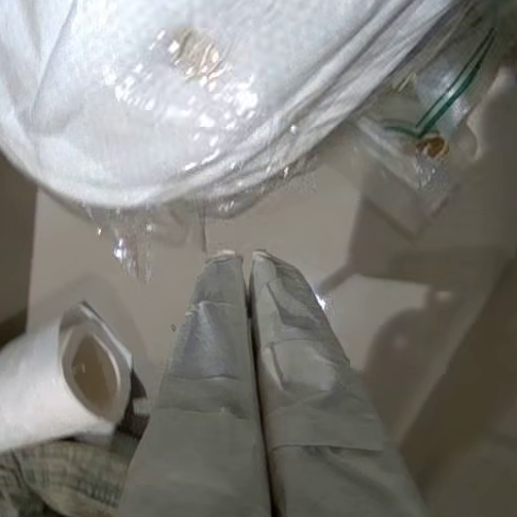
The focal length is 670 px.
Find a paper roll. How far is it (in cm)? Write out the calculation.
Location: (49, 395)
Edge pixels: (14, 339), (67, 436)
Span in the image = sqrt((67 - 14)^2 + (436 - 339)^2) = 111 px
Physical span ≈ 6.5 cm
Depth = focal length * physical span / span in the image = 670 * 6.5 / 111 = 39.2 cm
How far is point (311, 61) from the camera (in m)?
0.19
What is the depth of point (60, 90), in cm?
22.4
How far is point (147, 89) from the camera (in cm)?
21.5
